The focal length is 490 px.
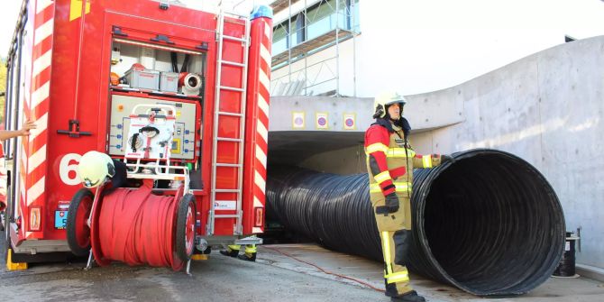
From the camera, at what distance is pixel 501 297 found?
15.4 ft

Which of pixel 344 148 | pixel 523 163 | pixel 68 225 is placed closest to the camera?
pixel 68 225

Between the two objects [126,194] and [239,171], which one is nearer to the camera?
[126,194]

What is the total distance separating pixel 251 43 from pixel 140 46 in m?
1.21

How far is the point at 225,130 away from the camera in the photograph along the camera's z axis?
533cm

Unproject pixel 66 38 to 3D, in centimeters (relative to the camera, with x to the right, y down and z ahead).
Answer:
(-225, -108, 465)

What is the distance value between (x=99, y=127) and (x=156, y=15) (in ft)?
4.27

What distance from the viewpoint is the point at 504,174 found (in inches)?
216

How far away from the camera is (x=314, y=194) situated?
329 inches

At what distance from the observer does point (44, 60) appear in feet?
14.5

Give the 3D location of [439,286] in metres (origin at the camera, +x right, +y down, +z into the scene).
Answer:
(1.46, 1.44, 5.18)

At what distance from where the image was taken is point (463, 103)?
9.35 m

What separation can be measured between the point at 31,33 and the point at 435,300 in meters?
4.50

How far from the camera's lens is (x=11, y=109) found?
6.08m

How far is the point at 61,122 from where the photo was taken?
4625 mm

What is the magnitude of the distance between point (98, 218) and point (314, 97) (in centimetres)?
694

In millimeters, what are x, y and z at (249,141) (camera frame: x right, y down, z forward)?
(-585, -110, 5406)

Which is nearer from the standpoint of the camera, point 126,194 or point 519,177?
point 126,194

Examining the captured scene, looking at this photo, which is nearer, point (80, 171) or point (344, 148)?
point (80, 171)

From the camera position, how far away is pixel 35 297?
410 cm

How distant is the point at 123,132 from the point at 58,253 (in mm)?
1589

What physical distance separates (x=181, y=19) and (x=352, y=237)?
338 centimetres

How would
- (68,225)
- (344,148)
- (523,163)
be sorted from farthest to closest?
1. (344,148)
2. (523,163)
3. (68,225)
